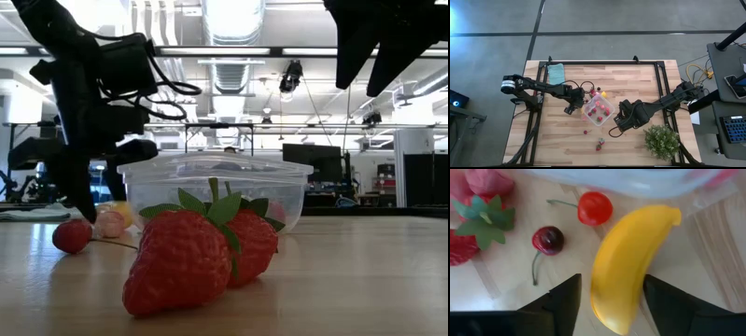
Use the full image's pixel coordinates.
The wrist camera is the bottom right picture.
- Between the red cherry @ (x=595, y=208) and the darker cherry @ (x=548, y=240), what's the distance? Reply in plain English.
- Between the red cherry @ (x=595, y=208) and the darker cherry @ (x=548, y=240), the distance is 4.1 cm.
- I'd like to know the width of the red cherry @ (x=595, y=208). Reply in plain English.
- The red cherry @ (x=595, y=208) has a width of 2.5 cm.
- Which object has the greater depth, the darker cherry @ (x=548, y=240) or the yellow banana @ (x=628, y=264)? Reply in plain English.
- Depth comparison of the darker cherry @ (x=548, y=240) and the yellow banana @ (x=628, y=264): the farther is the darker cherry.
